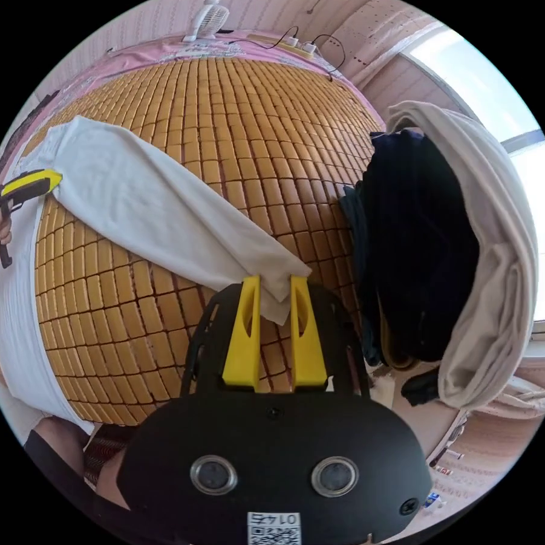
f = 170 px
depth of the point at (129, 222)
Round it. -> 0.16 m
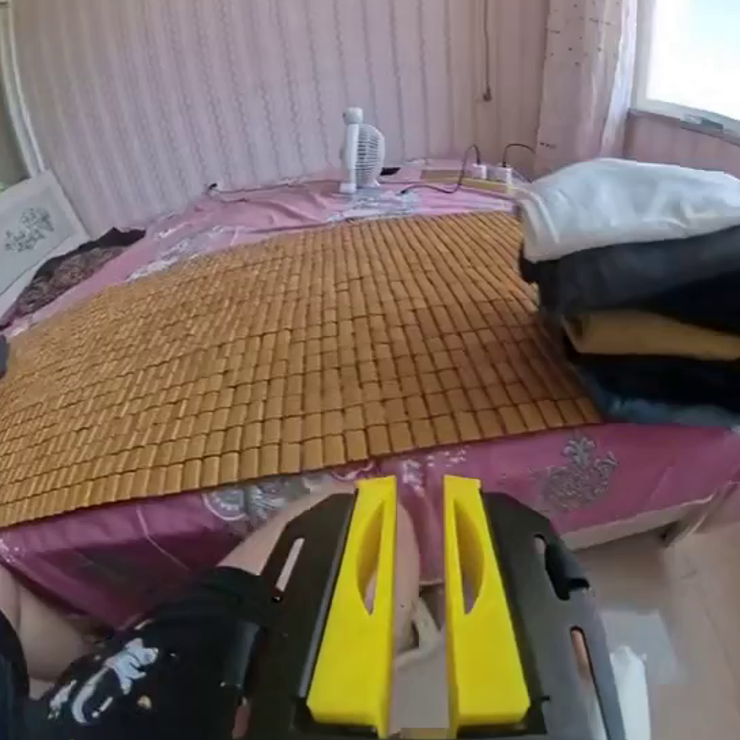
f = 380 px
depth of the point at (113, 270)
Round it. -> 1.57 m
